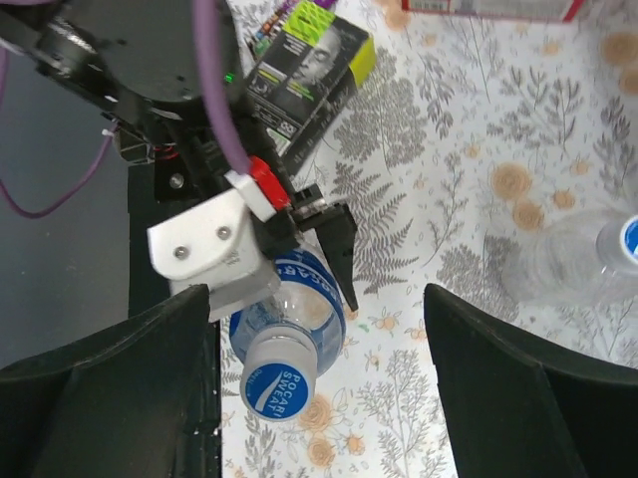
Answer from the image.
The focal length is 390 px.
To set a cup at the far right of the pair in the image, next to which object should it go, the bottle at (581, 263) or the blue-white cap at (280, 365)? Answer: The bottle
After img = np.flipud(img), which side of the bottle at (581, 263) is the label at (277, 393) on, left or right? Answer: Left
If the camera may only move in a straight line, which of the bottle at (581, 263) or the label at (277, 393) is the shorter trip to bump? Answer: The label
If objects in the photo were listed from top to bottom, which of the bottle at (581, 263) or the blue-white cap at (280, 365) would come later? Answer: The blue-white cap
